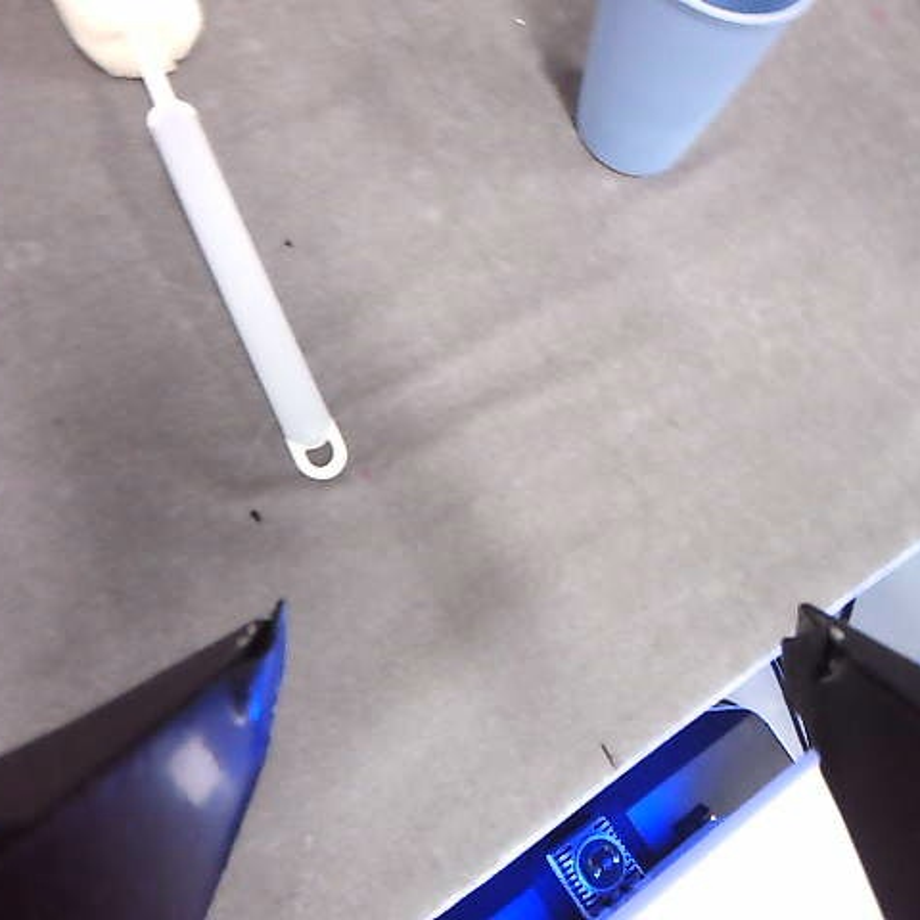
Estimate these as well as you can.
The handle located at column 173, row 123 - right of the hand or not? Answer yes or no.
=> no
how much further forward from the gripper tips to the handle
=> Moving straight along its axis, the tool tip reaches the level of the handle after 26.1 cm.
